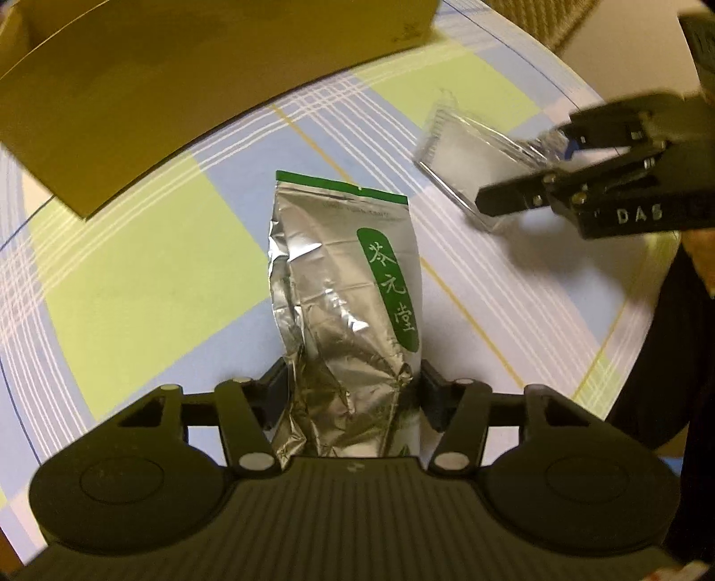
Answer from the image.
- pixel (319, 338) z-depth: 118 mm
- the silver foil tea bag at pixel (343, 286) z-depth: 118 mm
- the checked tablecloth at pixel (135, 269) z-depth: 169 mm
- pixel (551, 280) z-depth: 207 mm
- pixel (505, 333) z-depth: 191 mm
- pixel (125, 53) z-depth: 99 mm
